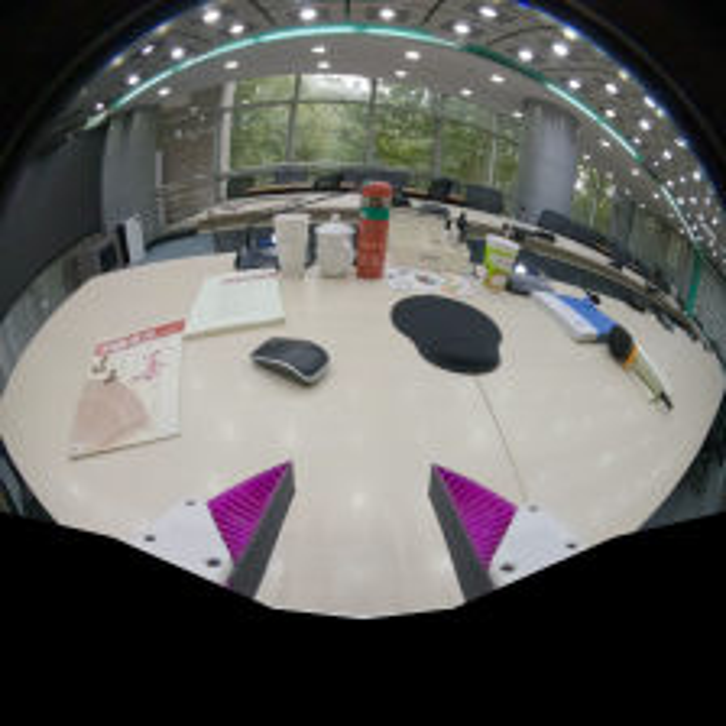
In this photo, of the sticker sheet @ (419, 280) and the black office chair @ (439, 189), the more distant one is the black office chair.
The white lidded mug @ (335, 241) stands 131 millimetres high.
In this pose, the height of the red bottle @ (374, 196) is 210 millimetres.
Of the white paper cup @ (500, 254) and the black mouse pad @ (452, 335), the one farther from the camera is the white paper cup.
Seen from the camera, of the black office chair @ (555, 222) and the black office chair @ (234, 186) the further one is the black office chair @ (234, 186).
